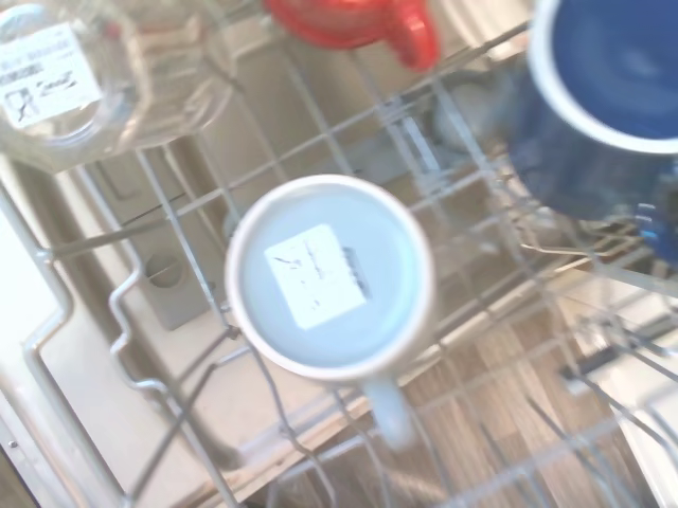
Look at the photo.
[request] Grasp planning: width of the mug? Use a full sentence.
[reply] A gripper closing on the mug needs an opening of about 0.085 m.
[request] How far is the mug from me, looking through this camera? Use a full sentence.
[reply] Looking through the camera, the mug is about 0.241 m away.
